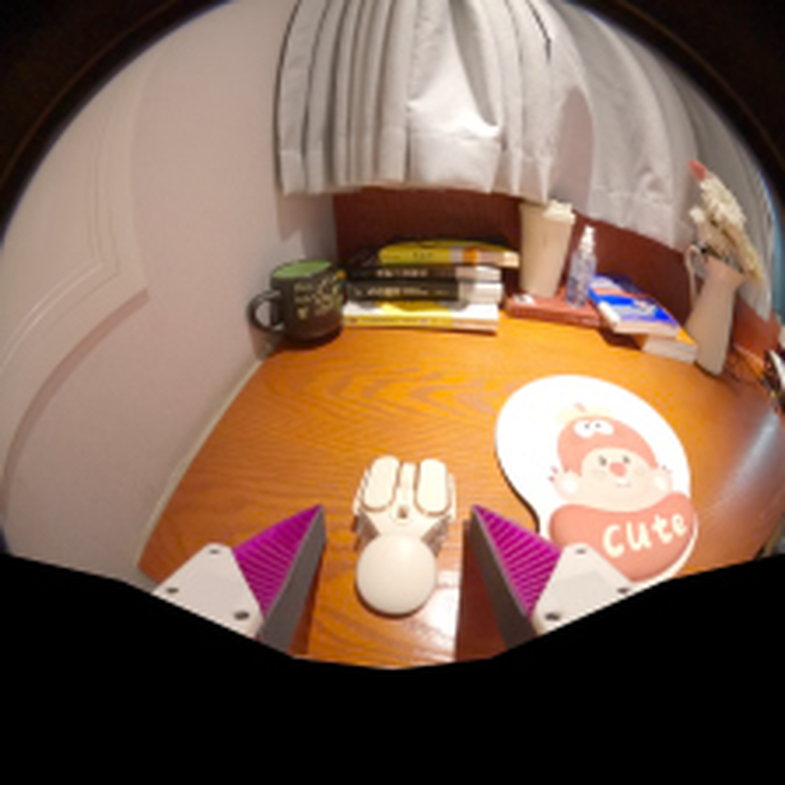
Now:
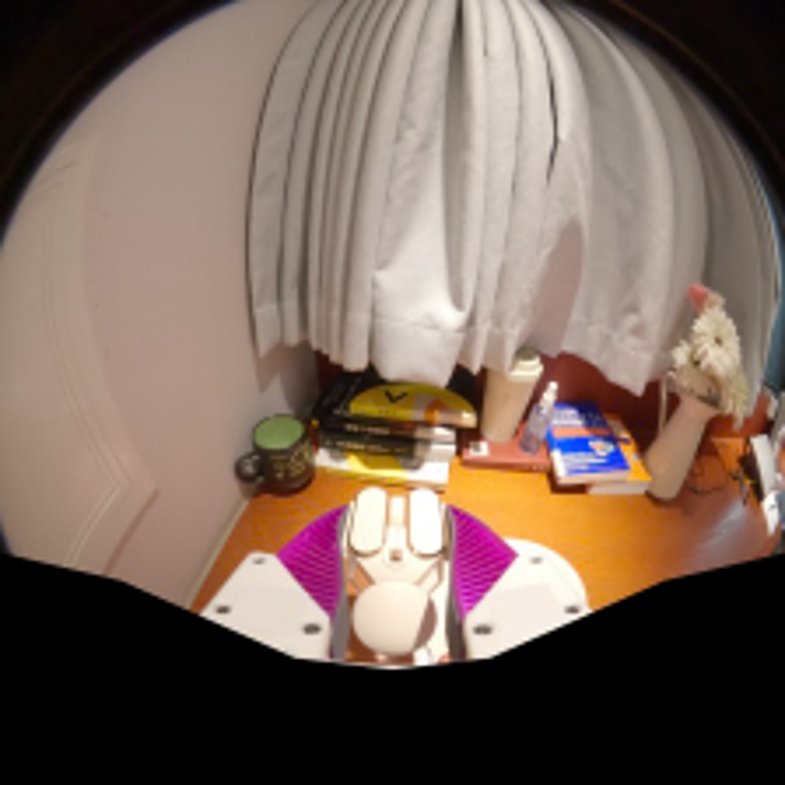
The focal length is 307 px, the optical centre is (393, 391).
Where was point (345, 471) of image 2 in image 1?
[379, 316]
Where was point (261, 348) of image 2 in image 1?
[285, 186]
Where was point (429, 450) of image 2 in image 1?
[473, 290]
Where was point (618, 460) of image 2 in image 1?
[664, 317]
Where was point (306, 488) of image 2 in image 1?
[333, 340]
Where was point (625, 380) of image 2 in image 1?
[655, 231]
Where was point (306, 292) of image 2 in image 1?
[333, 139]
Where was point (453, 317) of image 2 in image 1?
[488, 130]
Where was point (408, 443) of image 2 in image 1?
[449, 283]
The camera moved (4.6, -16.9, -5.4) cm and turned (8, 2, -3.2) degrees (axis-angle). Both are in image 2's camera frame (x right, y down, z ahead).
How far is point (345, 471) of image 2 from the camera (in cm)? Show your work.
In image 1: (379, 316)
Lens distortion: small
With the camera's turn undone = (379, 316) rotated by (-8, -2, 3.2) degrees = (372, 359)
Disparity in y = 359 - 471 = -112 px
Pixels from centre = 359 - 391 = -32 px
Depth = (focal length · move down - pixels from centre · move ahead) / disparity = (307 · (-16.9) - (-32) · (-5.4)) / (-112) = (-5188.3 - 172.8) / (-112) = -5361.1 / (-112) = 47.9 cm
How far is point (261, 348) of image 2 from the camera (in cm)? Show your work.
In image 1: (285, 186)
Lens distortion: too large to triangulate
Depth by eye ≈ 39.9 cm
